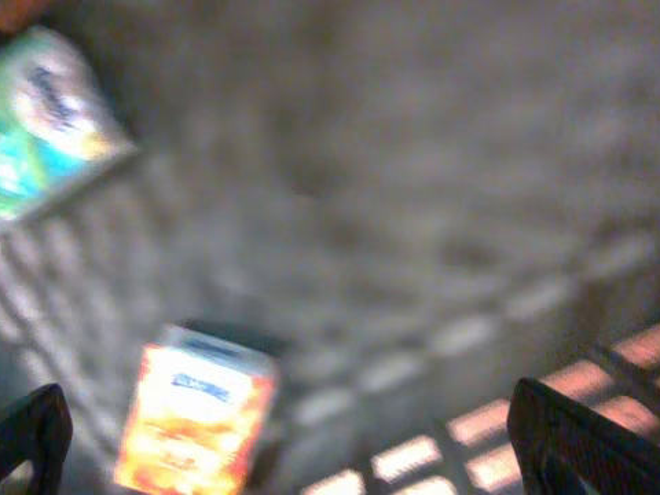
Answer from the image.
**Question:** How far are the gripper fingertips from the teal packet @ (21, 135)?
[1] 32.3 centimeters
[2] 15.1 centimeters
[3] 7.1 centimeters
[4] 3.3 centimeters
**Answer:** [2] 15.1 centimeters

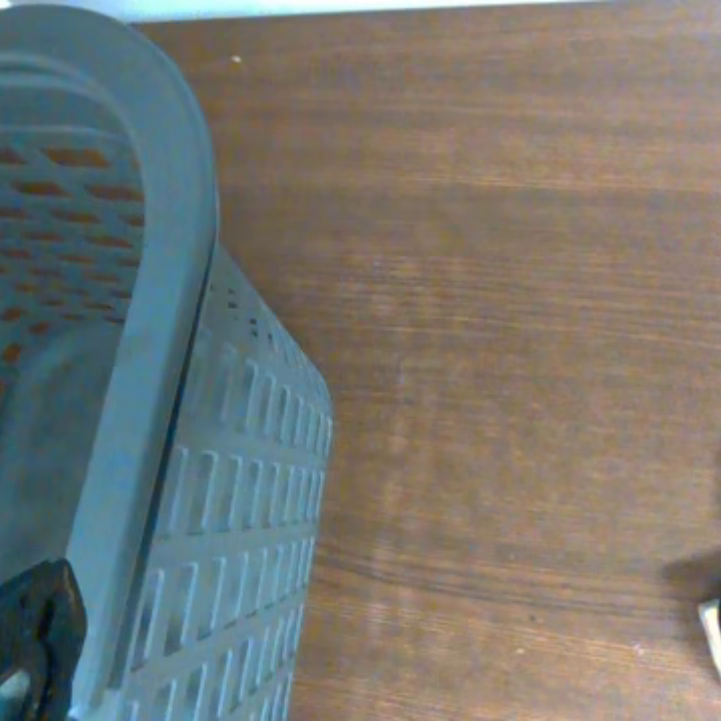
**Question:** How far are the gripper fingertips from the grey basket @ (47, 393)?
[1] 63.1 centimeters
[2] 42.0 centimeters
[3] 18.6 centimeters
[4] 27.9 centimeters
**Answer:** [2] 42.0 centimeters

